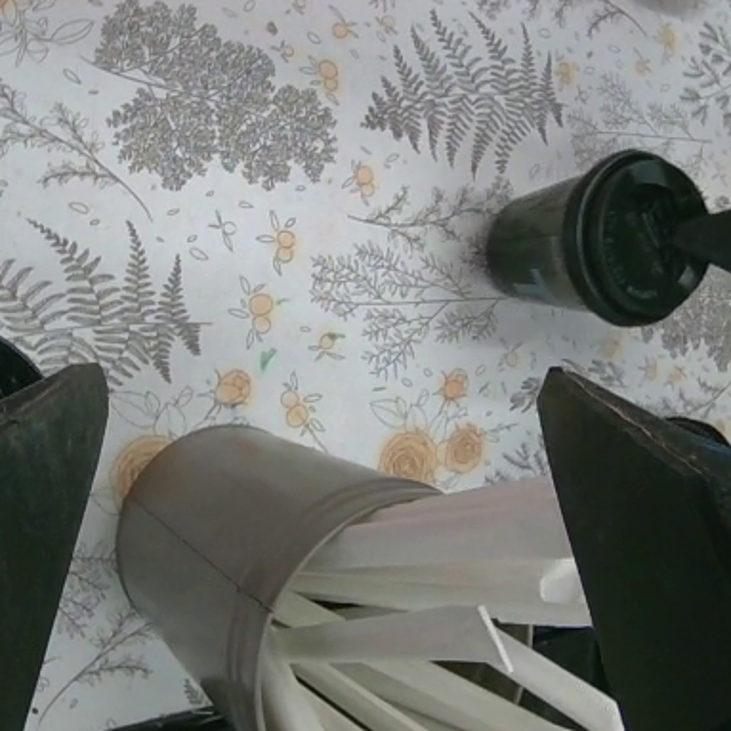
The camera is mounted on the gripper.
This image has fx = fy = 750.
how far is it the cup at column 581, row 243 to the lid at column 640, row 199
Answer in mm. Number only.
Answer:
40
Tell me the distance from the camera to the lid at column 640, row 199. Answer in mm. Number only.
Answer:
369
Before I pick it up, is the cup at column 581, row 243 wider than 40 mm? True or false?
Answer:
True.
